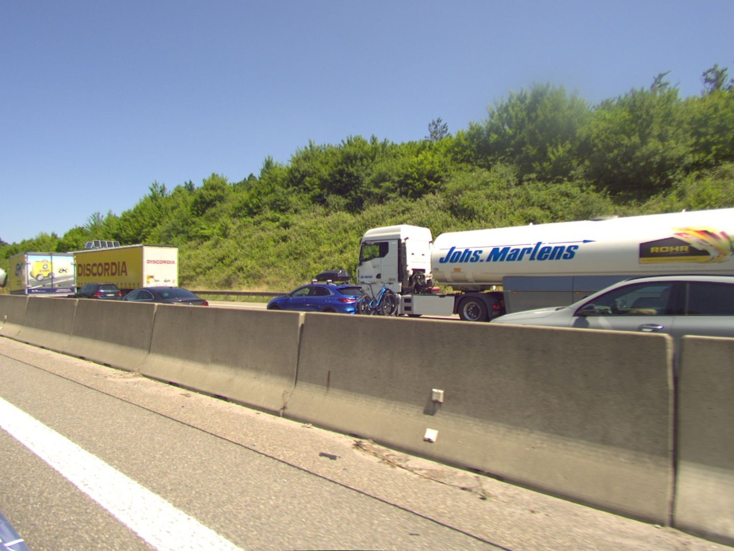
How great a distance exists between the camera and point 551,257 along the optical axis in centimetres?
1396

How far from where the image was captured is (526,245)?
14.5m

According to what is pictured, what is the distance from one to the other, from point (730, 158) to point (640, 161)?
466 cm

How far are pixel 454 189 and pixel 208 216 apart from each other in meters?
36.6

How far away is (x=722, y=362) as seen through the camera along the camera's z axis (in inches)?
115

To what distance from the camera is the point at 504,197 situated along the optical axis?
32.3 meters

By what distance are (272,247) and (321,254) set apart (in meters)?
7.94

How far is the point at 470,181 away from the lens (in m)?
33.1

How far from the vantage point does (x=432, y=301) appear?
16.3 m

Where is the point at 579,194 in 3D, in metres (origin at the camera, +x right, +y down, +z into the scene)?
(13.43, -5.00, 29.89)

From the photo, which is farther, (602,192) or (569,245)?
(602,192)

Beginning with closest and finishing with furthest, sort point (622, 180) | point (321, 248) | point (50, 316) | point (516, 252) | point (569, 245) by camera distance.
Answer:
point (50, 316), point (569, 245), point (516, 252), point (622, 180), point (321, 248)

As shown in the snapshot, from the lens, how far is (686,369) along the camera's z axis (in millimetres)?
3007

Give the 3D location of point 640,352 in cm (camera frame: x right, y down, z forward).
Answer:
(182, 50, 318)

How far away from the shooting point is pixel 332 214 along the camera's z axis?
133 feet

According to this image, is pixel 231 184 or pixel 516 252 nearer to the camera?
pixel 516 252

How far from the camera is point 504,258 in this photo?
14812 mm

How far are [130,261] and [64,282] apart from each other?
9114 mm

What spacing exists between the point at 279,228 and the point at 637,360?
42726 millimetres

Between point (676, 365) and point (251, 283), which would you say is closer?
point (676, 365)

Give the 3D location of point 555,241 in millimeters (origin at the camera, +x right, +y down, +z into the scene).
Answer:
(5601, -985, 14031)

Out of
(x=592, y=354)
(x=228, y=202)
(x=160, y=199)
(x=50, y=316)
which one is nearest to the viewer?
(x=592, y=354)

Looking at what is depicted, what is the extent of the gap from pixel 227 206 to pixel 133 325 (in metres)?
54.0
